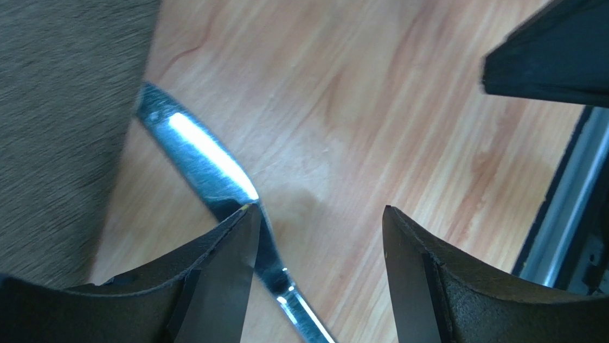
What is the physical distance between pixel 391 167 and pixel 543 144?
5.60 inches

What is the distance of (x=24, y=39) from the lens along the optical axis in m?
0.128

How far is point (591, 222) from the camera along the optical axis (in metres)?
0.269

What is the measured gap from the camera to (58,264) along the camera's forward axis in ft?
0.421

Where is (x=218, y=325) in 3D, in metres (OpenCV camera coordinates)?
(-0.023, 0.041, 0.094)

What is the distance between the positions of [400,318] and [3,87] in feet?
0.517

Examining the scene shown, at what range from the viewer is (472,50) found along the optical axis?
21.9 cm

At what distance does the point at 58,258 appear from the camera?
128 mm

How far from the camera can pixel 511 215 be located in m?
0.241

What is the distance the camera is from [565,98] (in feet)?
0.307

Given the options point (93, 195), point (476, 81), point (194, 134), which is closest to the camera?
point (93, 195)

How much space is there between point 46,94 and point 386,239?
138 millimetres

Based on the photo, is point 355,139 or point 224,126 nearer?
point 224,126

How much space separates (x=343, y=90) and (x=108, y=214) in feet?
0.399

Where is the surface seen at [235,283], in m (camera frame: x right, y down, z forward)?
(-0.022, 0.035, 0.112)

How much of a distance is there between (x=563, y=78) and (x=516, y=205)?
0.178m

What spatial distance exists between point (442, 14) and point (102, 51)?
18.2cm

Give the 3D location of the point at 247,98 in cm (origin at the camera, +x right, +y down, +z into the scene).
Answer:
(-2.6, -3.4, 16.3)

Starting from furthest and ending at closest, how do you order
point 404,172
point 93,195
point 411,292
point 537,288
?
point 404,172 > point 93,195 > point 411,292 > point 537,288

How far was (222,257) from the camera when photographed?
9.8 cm

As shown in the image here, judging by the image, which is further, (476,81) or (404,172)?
(476,81)

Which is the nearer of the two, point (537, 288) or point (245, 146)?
point (537, 288)

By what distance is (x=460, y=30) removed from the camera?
0.702ft
